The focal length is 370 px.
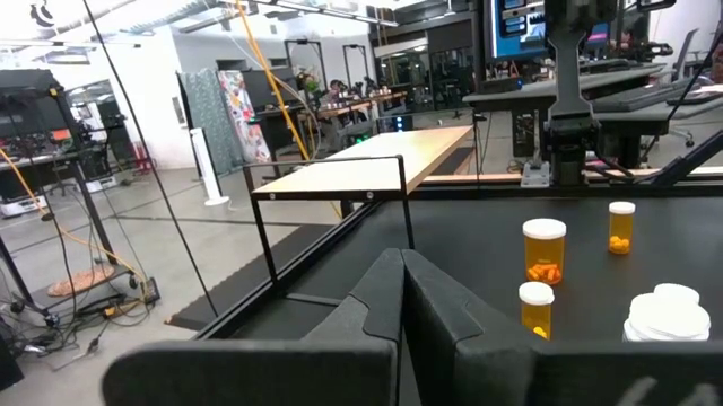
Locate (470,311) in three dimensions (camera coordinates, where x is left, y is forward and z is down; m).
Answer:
(-0.020, 0.067, 0.019)

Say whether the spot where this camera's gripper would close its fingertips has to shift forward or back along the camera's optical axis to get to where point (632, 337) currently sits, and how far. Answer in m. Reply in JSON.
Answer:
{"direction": "forward", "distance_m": 0.132}

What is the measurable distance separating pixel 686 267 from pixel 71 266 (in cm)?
367.1

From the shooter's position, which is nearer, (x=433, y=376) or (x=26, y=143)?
(x=433, y=376)

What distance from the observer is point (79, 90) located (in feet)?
15.95

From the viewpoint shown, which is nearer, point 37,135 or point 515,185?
point 515,185

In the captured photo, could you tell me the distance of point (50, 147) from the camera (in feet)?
7.56

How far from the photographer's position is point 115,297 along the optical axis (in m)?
2.44

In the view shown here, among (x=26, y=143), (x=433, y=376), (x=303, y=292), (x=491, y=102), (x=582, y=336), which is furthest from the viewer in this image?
(x=26, y=143)

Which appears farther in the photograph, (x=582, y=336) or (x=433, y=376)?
(x=582, y=336)

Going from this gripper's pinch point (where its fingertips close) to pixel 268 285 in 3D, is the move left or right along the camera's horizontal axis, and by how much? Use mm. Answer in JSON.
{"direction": "left", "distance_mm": 138}

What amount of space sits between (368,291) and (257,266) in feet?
8.82

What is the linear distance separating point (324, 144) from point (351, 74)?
1267 mm

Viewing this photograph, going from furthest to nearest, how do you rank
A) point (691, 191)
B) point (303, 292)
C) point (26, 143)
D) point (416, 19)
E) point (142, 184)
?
point (142, 184), point (416, 19), point (26, 143), point (691, 191), point (303, 292)

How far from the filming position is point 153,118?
17.642ft

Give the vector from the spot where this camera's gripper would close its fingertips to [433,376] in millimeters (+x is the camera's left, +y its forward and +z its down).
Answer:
(-3, -40, 13)

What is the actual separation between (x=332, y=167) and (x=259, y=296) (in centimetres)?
20.2

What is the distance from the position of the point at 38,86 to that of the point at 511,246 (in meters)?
2.87

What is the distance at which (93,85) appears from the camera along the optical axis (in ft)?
16.12

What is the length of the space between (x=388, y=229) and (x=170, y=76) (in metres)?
5.65

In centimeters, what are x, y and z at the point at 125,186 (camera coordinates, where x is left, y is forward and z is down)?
(356.1, 542.0, -30.5)

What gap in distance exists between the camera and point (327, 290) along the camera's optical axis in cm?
49.4

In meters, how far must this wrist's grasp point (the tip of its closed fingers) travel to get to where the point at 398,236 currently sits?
0.52

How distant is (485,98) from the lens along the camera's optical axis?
135.0cm

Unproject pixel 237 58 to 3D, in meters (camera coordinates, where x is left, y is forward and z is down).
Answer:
(1.936, 5.564, -2.279)

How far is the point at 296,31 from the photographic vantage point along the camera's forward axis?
4977 mm

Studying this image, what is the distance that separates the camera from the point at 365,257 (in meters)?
0.57
